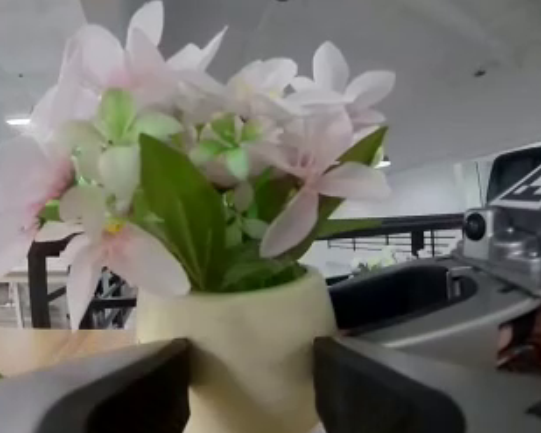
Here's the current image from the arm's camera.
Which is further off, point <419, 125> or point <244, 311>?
I'd go with point <419, 125>.

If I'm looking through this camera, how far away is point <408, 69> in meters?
Its depth is about 3.60 m.

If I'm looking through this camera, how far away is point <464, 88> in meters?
It's 3.89 m away.

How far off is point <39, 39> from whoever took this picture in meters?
About 2.26 m.

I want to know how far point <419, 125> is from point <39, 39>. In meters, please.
approx 6.85 m

